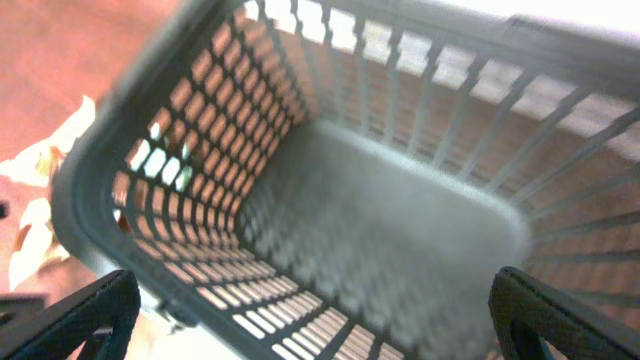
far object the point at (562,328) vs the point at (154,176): The point at (154,176)
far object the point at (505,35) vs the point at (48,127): The point at (48,127)
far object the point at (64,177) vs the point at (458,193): The point at (458,193)
